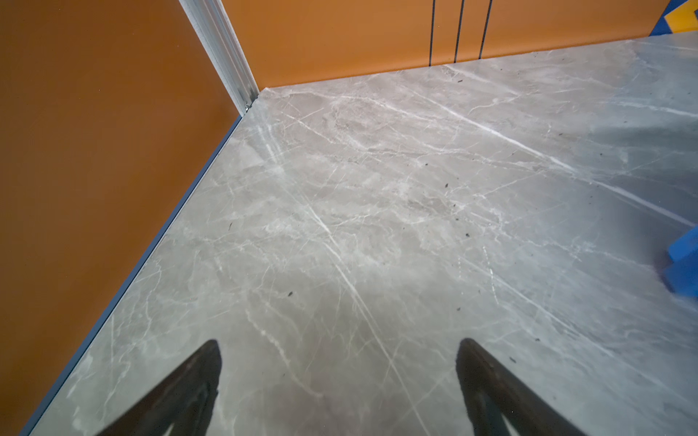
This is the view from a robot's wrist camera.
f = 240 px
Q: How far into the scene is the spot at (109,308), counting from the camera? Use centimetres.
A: ~27.2 centimeters.
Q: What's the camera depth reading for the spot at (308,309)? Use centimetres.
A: ~18.7 centimeters.
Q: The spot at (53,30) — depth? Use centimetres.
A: ~23.0 centimeters.
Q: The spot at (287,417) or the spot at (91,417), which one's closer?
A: The spot at (287,417).
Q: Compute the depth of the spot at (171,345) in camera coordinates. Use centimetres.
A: ~19.3 centimeters.
